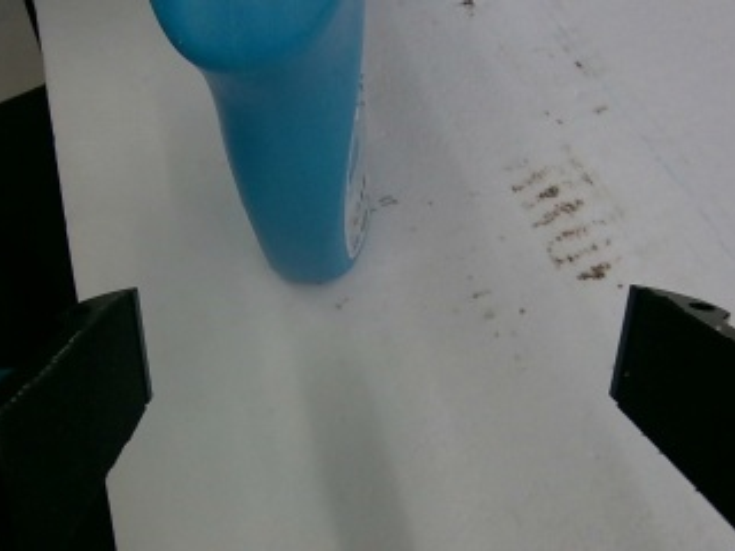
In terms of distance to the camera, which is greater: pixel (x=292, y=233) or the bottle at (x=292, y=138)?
pixel (x=292, y=233)
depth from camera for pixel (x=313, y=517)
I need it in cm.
20.3
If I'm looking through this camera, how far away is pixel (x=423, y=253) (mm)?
245
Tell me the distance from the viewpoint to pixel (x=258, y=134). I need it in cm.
13.7
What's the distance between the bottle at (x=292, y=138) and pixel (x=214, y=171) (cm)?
13.9
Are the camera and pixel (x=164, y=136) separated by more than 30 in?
No.
